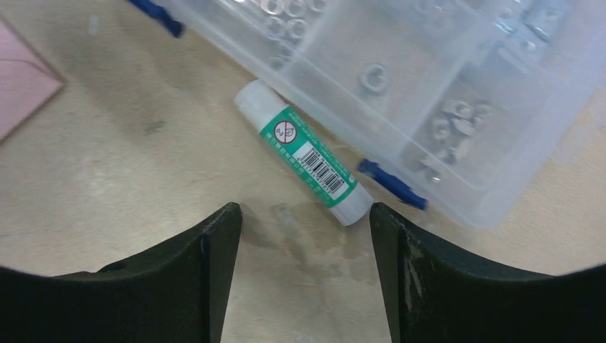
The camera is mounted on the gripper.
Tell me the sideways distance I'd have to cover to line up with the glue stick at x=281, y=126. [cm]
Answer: left by 1.0cm
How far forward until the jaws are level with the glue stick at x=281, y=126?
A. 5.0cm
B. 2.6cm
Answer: B.
